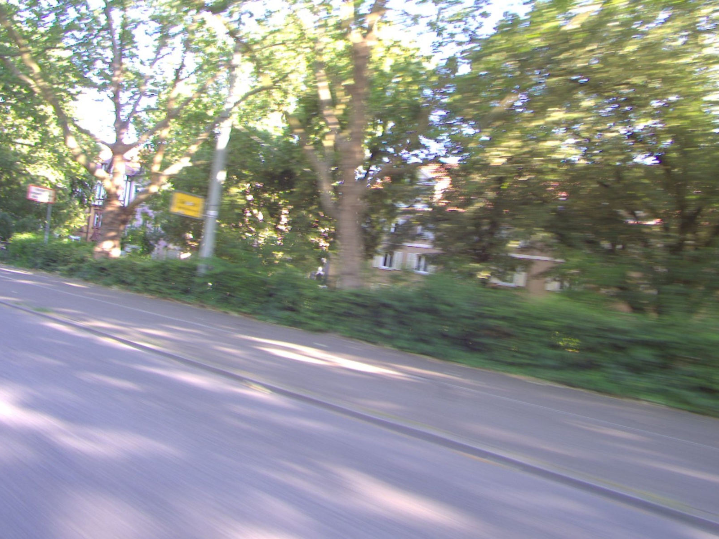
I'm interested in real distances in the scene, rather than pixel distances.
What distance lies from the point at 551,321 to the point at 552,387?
1152mm

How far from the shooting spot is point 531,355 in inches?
325

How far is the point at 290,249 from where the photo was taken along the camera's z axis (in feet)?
41.2

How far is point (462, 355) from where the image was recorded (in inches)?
358

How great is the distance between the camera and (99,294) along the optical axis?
1397 centimetres

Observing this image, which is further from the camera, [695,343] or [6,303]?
[6,303]

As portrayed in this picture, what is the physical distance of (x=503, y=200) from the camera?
778 inches

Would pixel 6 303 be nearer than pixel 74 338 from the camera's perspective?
No

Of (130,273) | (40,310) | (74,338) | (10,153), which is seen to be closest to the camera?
(74,338)

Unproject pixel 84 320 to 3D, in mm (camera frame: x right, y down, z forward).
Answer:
(-5574, 995, 9070)

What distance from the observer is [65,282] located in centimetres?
1606

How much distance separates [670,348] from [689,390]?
2.41 feet

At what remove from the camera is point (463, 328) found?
888 centimetres

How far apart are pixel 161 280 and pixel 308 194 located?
10.4m

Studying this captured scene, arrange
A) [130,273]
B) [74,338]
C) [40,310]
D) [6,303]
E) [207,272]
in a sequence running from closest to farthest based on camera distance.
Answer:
[74,338], [40,310], [6,303], [207,272], [130,273]

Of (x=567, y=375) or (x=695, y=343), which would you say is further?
(x=567, y=375)

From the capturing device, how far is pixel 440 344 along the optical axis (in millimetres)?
9181

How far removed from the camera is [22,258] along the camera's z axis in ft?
66.1

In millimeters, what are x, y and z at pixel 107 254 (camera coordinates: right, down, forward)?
(-9658, -535, 17226)

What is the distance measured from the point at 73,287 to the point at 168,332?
332 inches

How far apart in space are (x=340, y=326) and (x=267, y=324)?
2.16 meters

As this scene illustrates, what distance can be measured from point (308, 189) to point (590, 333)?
1665cm

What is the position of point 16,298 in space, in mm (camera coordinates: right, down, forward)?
(-8504, 685, 11154)
